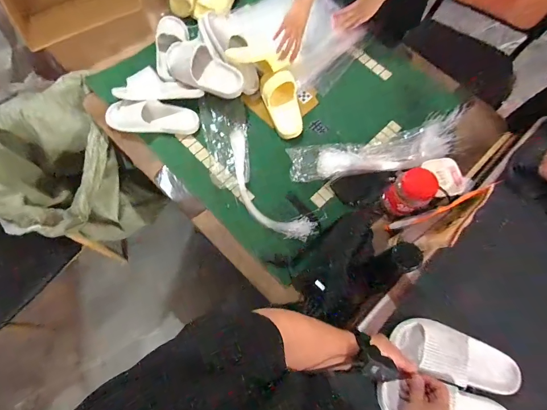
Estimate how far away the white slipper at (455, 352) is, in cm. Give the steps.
Opposite edges: (392, 330), (519, 388)
Real size across the view ≈ 29.0 cm
Size in the image = √((519 - 392)² + (388 - 330)²) = 140 px
Focal length ≈ 320 px
Distance from the camera = focal length × real size / size in the image = 320 × 29.0 / 140 = 66.3 cm
